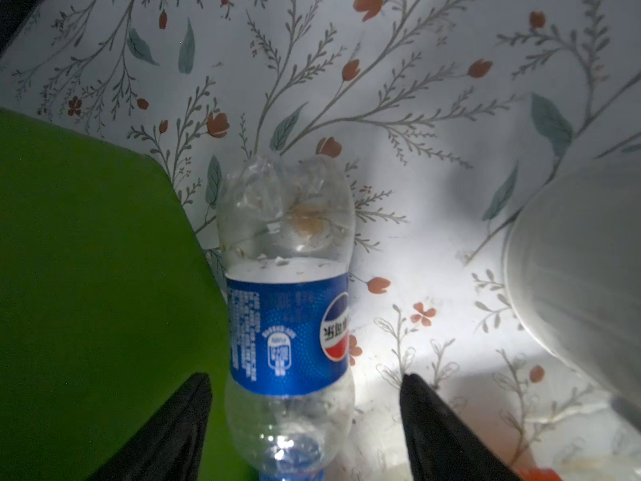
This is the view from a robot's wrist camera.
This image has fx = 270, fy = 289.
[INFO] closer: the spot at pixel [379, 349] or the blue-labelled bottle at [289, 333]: the blue-labelled bottle at [289, 333]
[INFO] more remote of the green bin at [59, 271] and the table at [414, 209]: the table
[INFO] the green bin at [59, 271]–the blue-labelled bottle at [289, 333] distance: 91 millimetres
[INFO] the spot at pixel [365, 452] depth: 159 millimetres
